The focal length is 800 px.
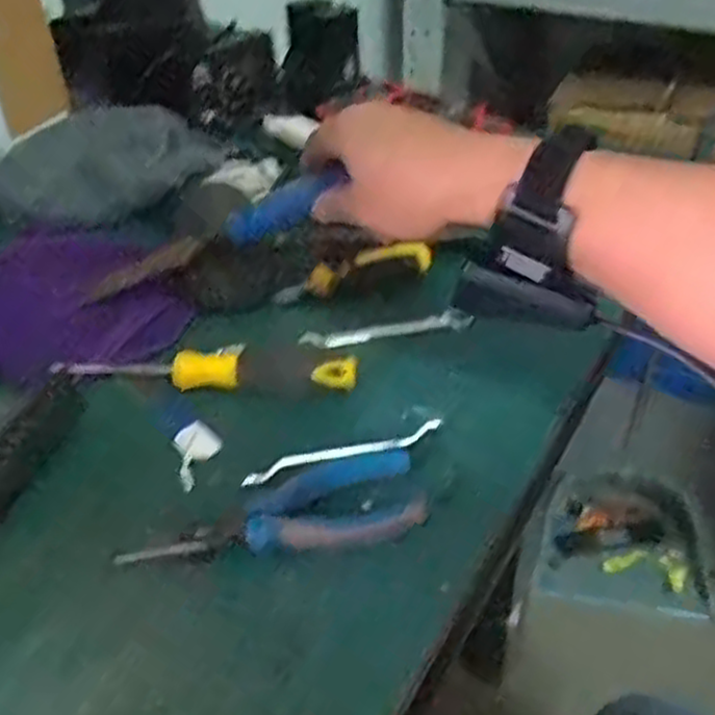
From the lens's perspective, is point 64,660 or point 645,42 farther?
point 645,42

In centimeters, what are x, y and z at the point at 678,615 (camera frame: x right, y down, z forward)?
(53.3, 43.0, 134.1)

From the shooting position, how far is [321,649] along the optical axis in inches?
14.20

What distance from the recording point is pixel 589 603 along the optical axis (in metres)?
1.36

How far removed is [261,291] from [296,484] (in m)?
0.20

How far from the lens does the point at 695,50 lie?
4.885ft

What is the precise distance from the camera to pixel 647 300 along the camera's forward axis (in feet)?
1.20

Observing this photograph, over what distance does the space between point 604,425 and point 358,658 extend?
3.566 feet

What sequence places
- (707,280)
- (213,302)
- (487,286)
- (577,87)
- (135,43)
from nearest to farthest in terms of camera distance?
(707,280) < (487,286) < (213,302) < (135,43) < (577,87)

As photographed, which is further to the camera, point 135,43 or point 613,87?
point 613,87

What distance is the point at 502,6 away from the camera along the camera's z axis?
1640 mm

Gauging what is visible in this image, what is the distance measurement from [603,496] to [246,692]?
1250 mm

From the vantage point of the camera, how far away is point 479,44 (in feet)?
5.59

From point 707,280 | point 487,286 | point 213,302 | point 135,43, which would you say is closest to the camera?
point 707,280

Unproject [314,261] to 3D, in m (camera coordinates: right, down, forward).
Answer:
(-0.031, -0.070, 0.586)

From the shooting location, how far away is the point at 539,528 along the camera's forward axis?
4.598 ft

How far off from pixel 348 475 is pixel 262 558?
69mm

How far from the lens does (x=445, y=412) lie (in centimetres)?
47.8

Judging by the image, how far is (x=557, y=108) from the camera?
5.151 feet

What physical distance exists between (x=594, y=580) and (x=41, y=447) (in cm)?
112.9

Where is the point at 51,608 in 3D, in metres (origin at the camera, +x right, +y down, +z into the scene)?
(-0.149, 0.122, 0.386)

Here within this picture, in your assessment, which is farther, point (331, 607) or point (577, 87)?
point (577, 87)

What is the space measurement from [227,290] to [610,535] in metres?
1.02
